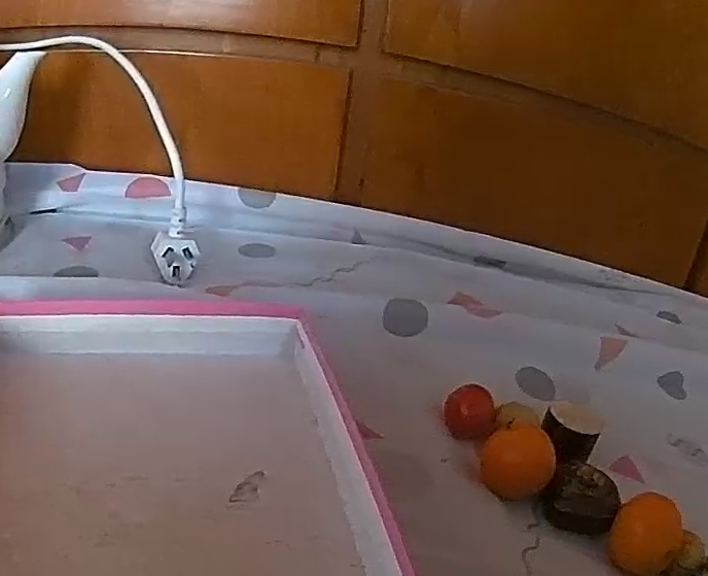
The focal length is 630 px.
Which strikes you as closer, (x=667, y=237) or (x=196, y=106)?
(x=196, y=106)

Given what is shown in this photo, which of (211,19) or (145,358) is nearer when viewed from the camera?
(145,358)

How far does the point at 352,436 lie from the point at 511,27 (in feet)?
1.305

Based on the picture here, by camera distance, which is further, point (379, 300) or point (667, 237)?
point (667, 237)

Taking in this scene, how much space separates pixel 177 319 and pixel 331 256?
0.189 meters

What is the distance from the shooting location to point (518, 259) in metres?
0.568

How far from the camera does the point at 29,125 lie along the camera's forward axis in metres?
0.494

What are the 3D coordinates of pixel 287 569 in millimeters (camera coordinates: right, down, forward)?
(-22, 105, 221)

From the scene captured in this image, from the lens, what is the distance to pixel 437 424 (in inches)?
13.31

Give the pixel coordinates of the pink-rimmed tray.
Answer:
[388, 505]

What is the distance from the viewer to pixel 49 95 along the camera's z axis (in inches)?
19.11

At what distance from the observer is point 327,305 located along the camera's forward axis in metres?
0.408

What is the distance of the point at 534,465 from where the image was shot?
28.9 centimetres

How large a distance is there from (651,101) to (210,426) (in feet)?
1.636

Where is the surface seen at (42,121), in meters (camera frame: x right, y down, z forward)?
(-0.260, -0.156, 0.494)

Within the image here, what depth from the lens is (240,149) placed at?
1.738 ft

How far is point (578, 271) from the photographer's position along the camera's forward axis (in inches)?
22.56

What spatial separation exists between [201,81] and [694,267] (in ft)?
1.698
